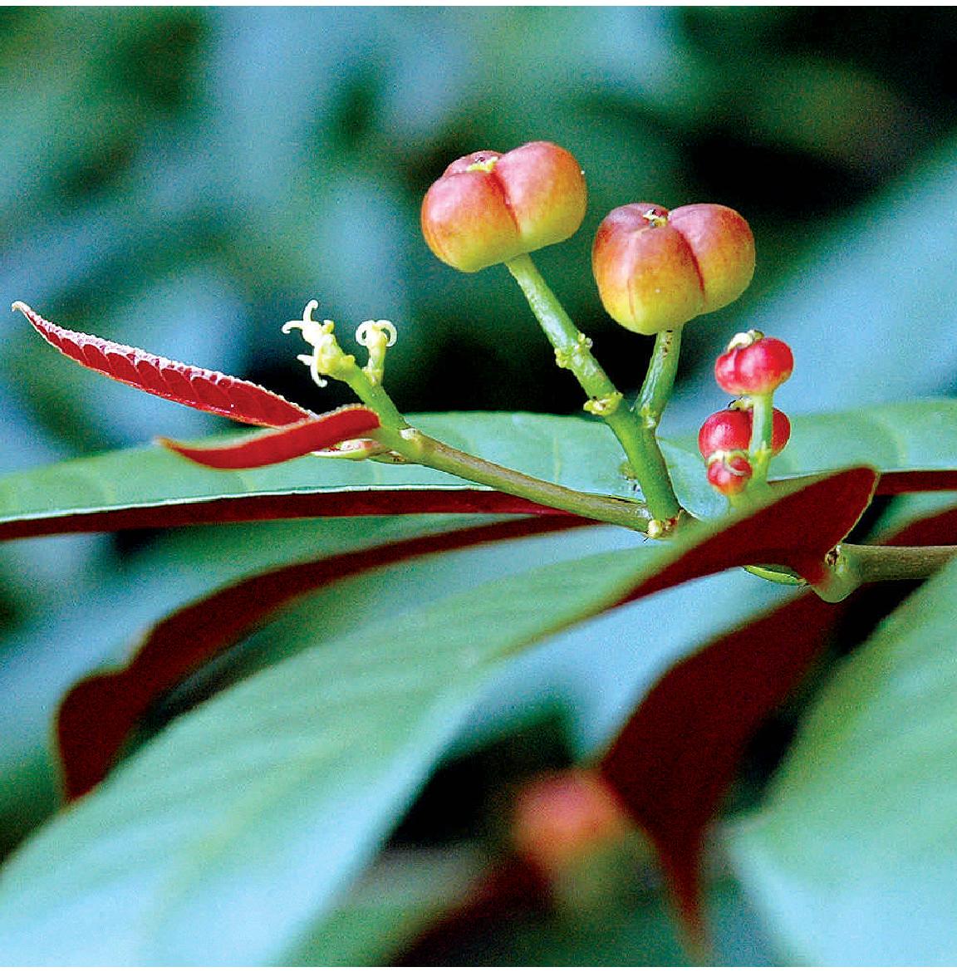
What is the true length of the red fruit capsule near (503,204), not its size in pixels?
Best guess, 1.1cm.
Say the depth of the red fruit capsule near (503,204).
About 12.5cm.
